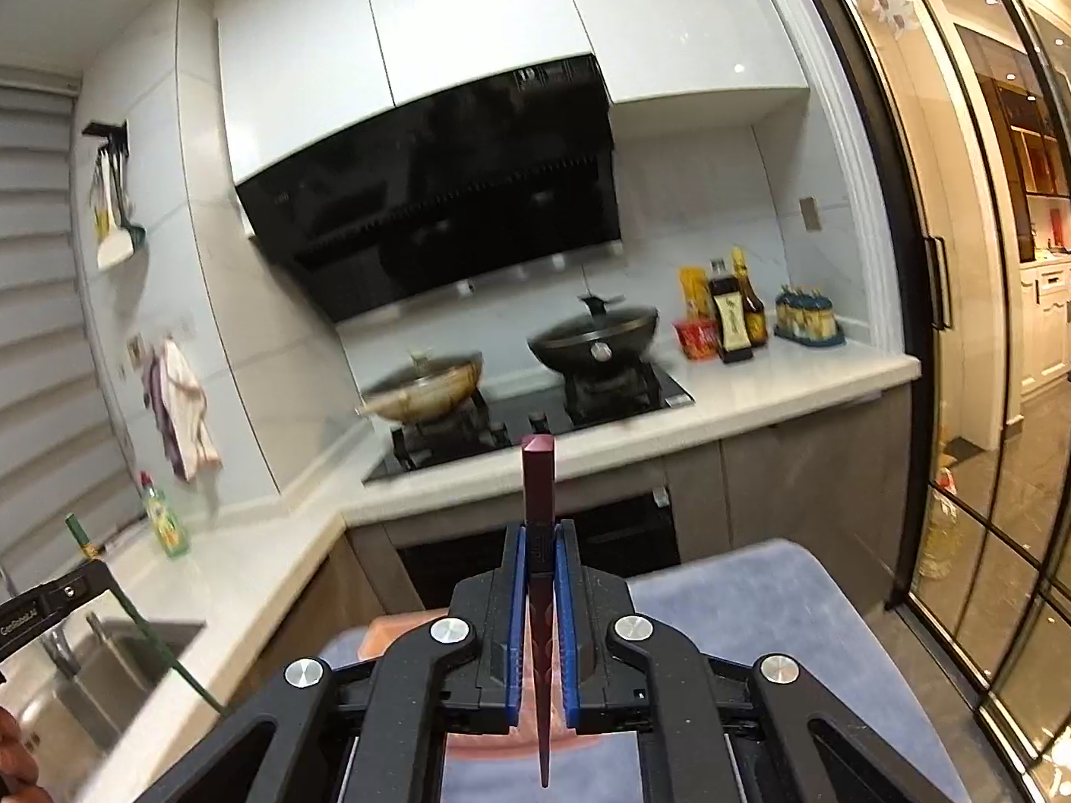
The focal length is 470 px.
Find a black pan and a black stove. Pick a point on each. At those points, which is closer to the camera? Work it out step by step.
Black pan: pixel (595, 346), depth: about 98.5 cm
Black stove: pixel (629, 393), depth: about 109.4 cm
Comparison: 98.5 < 109.4
Answer: black pan
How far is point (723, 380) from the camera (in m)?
1.047
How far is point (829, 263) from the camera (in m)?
1.058
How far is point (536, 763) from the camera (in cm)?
35.3
